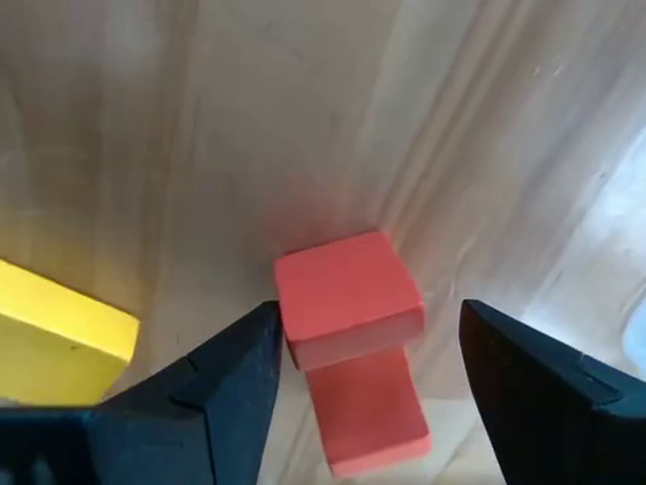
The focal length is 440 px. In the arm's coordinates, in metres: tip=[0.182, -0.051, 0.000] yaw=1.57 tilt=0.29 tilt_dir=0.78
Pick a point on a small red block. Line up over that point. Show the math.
Small red block: at (347, 297)
Spot straight below the gripper: (359, 277)
Offset right in the image ≈ -0.008 m
Offset up in the image ≈ 0.012 m (measured in the arm's xy plane; from this camera angle, the point appears below the landing spot)
Image right, in the arm's axes = (cos(yaw), sin(yaw)) = (cos(1.57), sin(1.57)) = (0.001, 1.000)
Image up, in the arm's axes = (-sin(yaw), cos(yaw)) = (-1.000, 0.001)
Move = offset right · image right + offset up · image up = -0.008 · (0.001, 1.000) + 0.012 · (-1.000, 0.001) = (-0.012, -0.008) m
Goal = tip + move = (0.182, -0.051) + (-0.012, -0.008) = (0.170, -0.059) m
Length of the move = √((-0.012)² + (-0.008)²) = 0.014 m
Lined up to begin with (within 0.02 m)? 0.014 < 0.02, so yes
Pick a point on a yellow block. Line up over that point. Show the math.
Yellow block: at (6, 330)
Spot straight below the gripper: (359, 277)
Offset right in the image ≈ -0.081 m
Offset up in the image ≈ 0.010 m (measured in the arm's xy plane; from this camera angle, the point appears below the landing spot)
Image right, in the arm's axes = (cos(yaw), sin(yaw)) = (cos(1.57), sin(1.57)) = (0.001, 1.000)
Image up, in the arm's axes = (-sin(yaw), cos(yaw)) = (-1.000, 0.001)
Move = offset right · image right + offset up · image up = -0.081 · (0.001, 1.000) + 0.010 · (-1.000, 0.001) = (-0.010, -0.081) m
Goal = tip + move = (0.182, -0.051) + (-0.010, -0.081) = (0.172, -0.132) m
Length of the move = √((-0.010)² + (-0.081)²) = 0.082 m
Lined up to begin with (within 0.02 m)? 0.082 ≥ 0.02, so no
